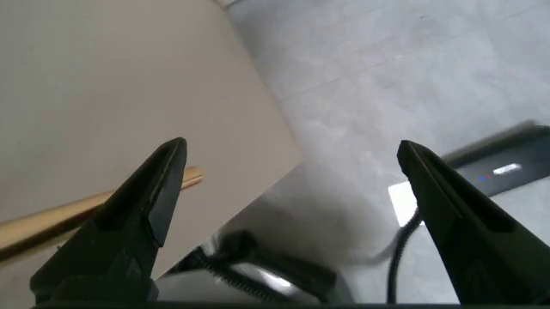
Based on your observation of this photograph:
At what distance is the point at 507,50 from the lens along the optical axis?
0.568 meters

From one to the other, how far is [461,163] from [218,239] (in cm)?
58.2

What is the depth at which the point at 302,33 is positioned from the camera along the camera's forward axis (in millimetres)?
654

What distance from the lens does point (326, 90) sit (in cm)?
66.8

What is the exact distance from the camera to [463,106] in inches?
23.28

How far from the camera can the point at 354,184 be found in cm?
65.7

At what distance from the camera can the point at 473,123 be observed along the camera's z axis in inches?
23.12

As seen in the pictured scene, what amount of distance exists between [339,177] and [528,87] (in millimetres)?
415

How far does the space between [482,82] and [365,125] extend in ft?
0.821

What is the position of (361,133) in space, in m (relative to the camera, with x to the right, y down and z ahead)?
(0.200, -0.047, 0.642)

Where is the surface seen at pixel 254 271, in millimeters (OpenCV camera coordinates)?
(-36, 222, 530)

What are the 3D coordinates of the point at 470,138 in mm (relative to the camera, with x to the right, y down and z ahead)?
(417, -33, 593)

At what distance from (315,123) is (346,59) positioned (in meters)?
0.161

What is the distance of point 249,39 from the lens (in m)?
0.678

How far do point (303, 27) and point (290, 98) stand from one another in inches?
6.50

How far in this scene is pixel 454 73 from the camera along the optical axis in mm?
598

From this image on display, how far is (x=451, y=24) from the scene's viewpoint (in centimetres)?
58.2
